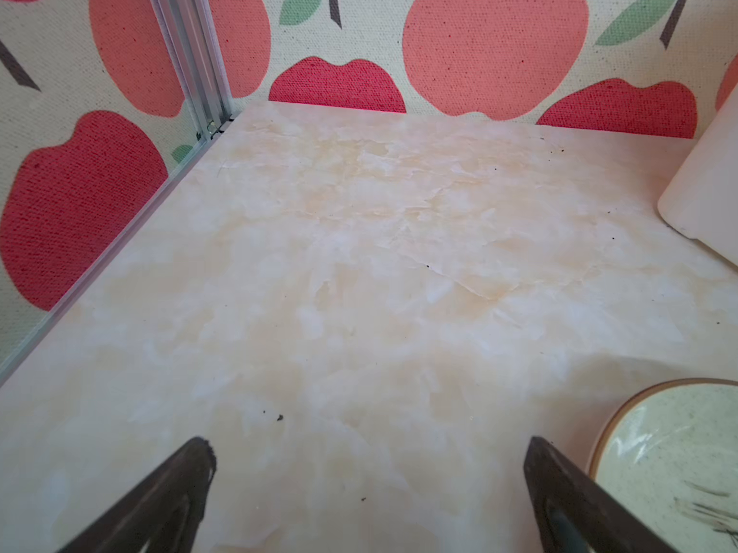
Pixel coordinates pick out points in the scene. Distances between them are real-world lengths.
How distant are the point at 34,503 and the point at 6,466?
2.6cm

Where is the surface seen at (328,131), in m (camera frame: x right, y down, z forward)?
(-0.046, -0.154, 0.363)

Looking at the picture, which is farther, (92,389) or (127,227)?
(127,227)

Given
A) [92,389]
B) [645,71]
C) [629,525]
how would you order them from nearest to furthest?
[629,525]
[92,389]
[645,71]

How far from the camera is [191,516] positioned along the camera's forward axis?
0.086 meters

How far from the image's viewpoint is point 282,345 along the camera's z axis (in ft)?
0.645

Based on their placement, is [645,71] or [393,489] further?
[645,71]

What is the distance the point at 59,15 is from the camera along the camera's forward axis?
0.239 meters

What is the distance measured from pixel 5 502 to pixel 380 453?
0.554 ft

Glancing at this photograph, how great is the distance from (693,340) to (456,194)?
18.7cm

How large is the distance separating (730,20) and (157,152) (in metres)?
0.598

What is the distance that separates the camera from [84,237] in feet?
0.922

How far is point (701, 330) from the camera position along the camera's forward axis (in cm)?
21.1

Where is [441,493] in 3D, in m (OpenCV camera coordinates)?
(0.033, 0.093, 0.152)

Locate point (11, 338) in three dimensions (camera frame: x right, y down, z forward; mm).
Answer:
(-263, 43, 237)

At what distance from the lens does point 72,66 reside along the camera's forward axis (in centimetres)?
25.4

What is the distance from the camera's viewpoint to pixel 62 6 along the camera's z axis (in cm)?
24.1

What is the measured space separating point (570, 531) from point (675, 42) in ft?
1.500

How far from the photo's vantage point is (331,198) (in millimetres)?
286

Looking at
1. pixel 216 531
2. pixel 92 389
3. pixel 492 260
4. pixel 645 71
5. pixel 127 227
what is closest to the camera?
pixel 216 531

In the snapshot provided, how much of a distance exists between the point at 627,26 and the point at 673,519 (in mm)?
401

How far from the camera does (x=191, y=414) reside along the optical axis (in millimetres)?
171
